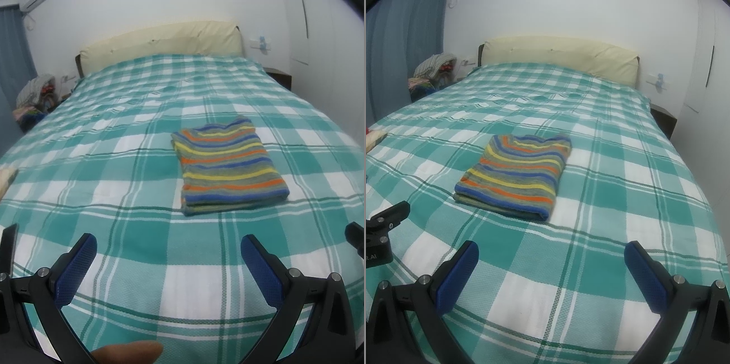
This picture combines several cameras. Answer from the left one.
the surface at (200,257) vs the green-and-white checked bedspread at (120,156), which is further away the green-and-white checked bedspread at (120,156)
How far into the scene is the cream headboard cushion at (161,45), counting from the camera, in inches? approximately 46.3 in
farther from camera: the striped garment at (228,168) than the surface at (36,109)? no
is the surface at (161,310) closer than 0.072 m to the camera no
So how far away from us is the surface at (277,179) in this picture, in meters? approximately 0.269 m
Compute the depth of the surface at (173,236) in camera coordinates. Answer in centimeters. approximately 24.2 cm
